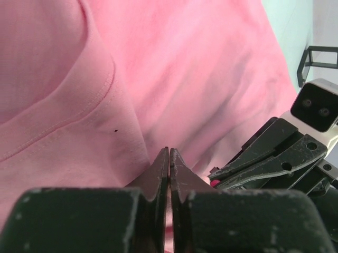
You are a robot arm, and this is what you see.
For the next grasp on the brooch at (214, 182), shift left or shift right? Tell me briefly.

To center on the brooch at (214, 182), the arm must translate right.

